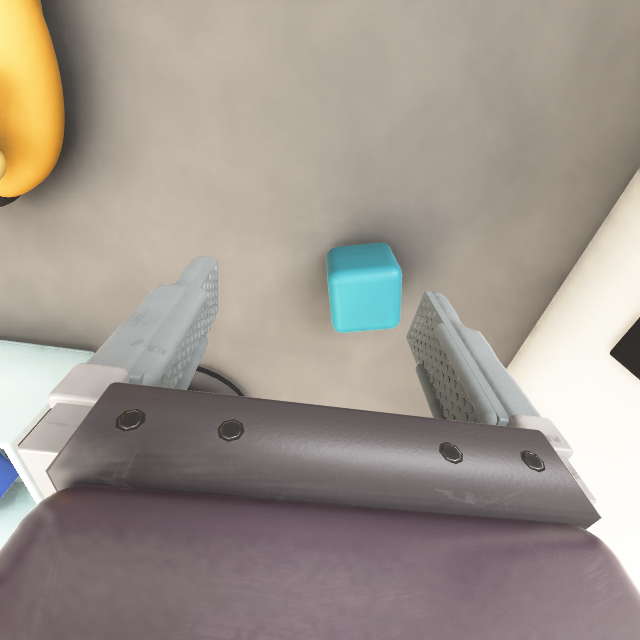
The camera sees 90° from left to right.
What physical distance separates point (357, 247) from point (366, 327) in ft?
0.180

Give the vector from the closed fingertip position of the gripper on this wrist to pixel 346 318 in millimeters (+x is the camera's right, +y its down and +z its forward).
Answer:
(17, 8, 47)

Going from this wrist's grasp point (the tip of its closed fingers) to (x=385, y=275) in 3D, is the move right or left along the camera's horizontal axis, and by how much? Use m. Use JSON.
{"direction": "right", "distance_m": 0.038}

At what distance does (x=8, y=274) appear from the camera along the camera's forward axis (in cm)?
23.9

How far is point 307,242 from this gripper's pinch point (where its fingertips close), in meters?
0.085

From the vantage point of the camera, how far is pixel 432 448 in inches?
2.51

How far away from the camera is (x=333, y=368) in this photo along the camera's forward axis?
0.951 feet

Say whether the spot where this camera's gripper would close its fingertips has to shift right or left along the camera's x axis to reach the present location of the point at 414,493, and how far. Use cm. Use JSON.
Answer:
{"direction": "right", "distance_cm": 1.6}

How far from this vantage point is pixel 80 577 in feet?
0.126

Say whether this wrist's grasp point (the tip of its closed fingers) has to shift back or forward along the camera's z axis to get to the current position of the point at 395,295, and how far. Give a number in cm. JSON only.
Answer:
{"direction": "forward", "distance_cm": 3.9}

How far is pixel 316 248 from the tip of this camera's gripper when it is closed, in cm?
8.5

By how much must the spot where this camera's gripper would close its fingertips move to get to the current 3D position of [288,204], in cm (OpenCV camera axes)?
(-2.1, -6.7, 5.7)

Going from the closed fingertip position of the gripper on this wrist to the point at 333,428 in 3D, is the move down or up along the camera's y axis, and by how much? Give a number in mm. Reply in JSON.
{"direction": "down", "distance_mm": 31}

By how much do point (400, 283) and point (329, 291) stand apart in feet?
0.139

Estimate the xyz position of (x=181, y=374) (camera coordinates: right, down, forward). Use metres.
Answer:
(-0.047, 0.019, 0.109)

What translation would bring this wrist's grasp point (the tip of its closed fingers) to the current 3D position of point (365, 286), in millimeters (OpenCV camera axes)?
(27, -10, 35)

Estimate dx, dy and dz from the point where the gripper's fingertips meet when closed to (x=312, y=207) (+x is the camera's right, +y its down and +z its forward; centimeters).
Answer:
(-0.5, -6.5, 5.8)

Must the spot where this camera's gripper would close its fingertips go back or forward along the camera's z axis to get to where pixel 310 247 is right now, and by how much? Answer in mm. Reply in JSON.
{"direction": "forward", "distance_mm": 74}

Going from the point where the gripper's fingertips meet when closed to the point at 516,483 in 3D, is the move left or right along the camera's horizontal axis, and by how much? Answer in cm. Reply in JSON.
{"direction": "right", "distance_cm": 3.7}

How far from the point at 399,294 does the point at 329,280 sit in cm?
4.3
